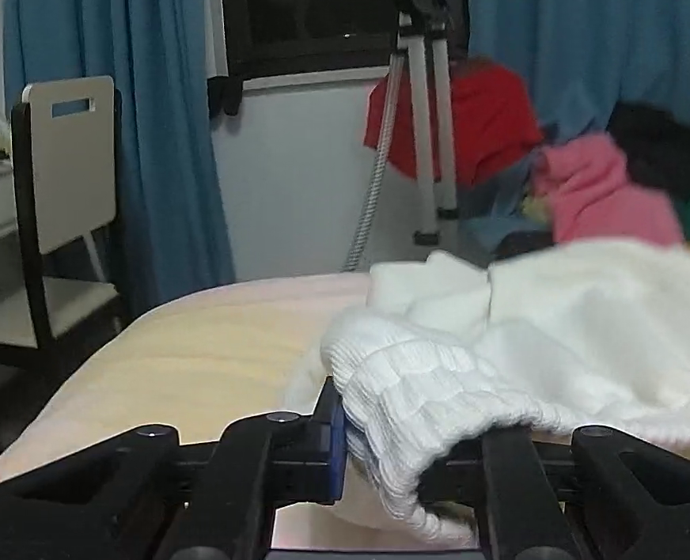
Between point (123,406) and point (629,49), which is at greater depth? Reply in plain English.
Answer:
point (629,49)
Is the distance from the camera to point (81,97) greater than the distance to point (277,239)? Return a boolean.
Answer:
False
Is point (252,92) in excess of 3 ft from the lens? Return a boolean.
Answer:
True
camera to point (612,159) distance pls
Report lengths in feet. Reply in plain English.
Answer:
It's about 4.3 ft away.
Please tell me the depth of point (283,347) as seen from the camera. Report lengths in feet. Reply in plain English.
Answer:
Maybe 1.6 ft.
